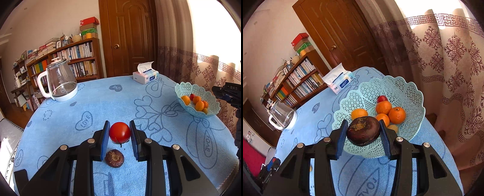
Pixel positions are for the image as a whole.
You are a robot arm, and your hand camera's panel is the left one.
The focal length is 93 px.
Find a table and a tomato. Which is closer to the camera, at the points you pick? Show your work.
Table: pixel (105, 102), depth ≈ 35.4 cm
Tomato: pixel (119, 132), depth ≈ 10.1 cm
Compare the depths: 10.1 < 35.4
Closer: tomato
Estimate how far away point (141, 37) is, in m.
1.108
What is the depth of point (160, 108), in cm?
30.0
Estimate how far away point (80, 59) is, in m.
1.126
